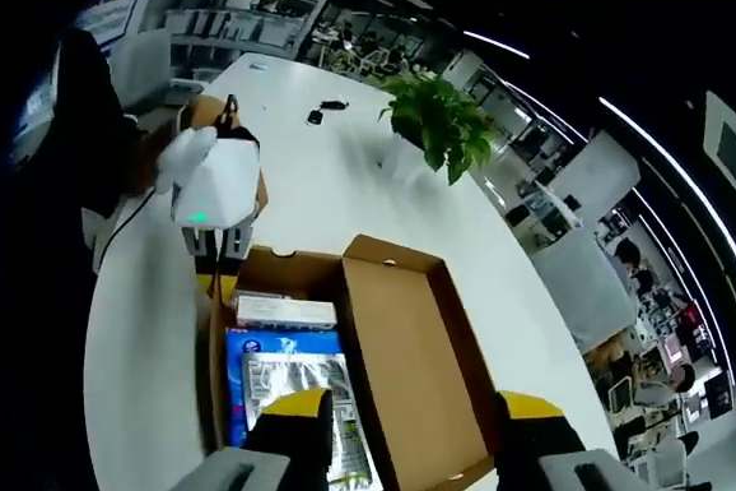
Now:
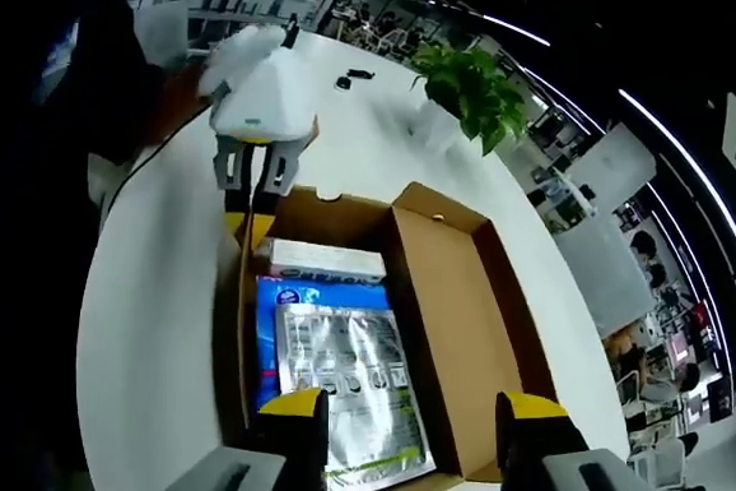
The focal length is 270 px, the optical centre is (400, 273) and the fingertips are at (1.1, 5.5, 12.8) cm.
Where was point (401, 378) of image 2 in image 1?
[349, 413]
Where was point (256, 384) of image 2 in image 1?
[229, 419]
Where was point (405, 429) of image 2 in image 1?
[352, 456]
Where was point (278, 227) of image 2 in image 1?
[244, 281]
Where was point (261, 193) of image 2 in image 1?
[224, 257]
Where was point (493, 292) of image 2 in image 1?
[445, 327]
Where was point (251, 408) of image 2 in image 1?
[226, 440]
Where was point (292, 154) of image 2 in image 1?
[244, 226]
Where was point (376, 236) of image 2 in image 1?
[332, 283]
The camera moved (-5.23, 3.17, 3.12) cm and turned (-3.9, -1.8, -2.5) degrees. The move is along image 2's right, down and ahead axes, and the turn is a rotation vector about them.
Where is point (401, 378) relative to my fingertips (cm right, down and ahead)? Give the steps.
Match in image 1: (349, 413)
Lens distortion: too large to triangulate
Depth by eye ≈ 23.1 cm
Right of the camera ≈ 0.1 cm
Down from the camera ≈ 9.5 cm
Offset = (right, down, depth) − fingertips = (0.1, 9.5, 23.1) − (1.1, 5.5, 12.8) = (-1.0, 4.0, 10.3) cm
Between the fingers? no
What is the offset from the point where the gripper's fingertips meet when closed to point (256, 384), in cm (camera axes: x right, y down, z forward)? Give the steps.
Match in image 1: (229, 419)
Lens distortion: too large to triangulate
Depth by eye ≈ 17.2 cm
Right of the camera ≈ -11.0 cm
Down from the camera ≈ 8.5 cm
Offset = (right, down, depth) − fingertips = (-11.0, 8.5, 17.2) − (1.1, 5.5, 12.8) = (-12.1, 3.0, 4.4) cm
Between the fingers? no
